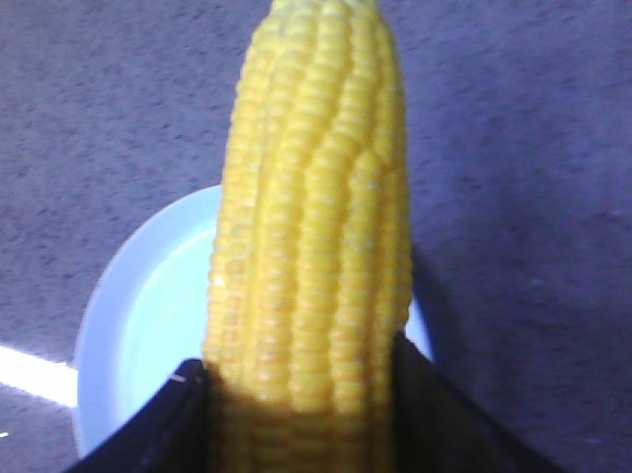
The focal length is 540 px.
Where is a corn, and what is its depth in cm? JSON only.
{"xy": [310, 275], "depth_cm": 10.0}
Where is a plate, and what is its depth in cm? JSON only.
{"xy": [145, 318], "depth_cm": 28.8}
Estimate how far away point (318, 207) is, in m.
0.102
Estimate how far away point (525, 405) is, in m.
0.206
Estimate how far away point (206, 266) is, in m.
0.280
